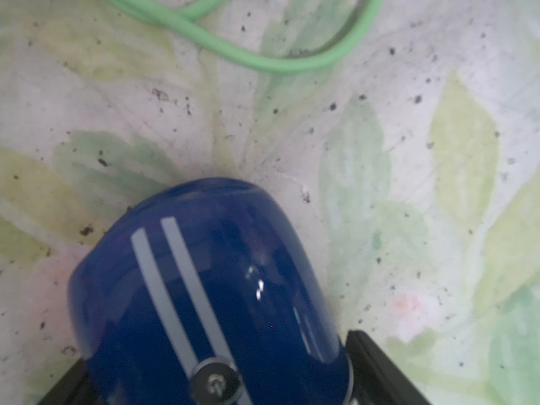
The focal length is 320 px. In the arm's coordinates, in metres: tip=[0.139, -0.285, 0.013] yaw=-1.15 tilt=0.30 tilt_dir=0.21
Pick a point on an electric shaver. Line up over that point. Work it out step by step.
Electric shaver: at (209, 320)
Where the gripper would land: (236, 352)
Offset right in the picture ≈ -0.007 m
Offset up in the picture ≈ 0.027 m
Picture right, in the arm's axes = (cos(yaw), sin(yaw)) = (cos(-1.15), sin(-1.15)) = (0.408, -0.913)
Picture up, in the arm's axes = (-sin(yaw), cos(yaw)) = (0.913, 0.408)
Move = offset right · picture right + offset up · picture up = -0.007 · (0.408, -0.913) + 0.027 · (0.913, 0.408) = (0.022, 0.017) m
Target = tip + move = (0.139, -0.285) + (0.022, 0.017) = (0.161, -0.268) m
Distance to move = √(0.022² + 0.017²) = 0.028 m
Lined up before the move (within 0.02 m)? 0.028 ≥ 0.02, so no
